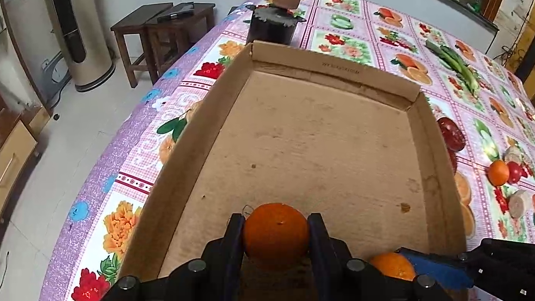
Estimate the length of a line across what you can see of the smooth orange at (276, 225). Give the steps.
Physical size ≈ 3.2 cm
Endpoints: (276, 202), (276, 269)
Size in the image = 269 − 202 = 67 px
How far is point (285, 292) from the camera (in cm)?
12.9
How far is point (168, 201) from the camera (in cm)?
13.7
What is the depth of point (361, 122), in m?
0.229
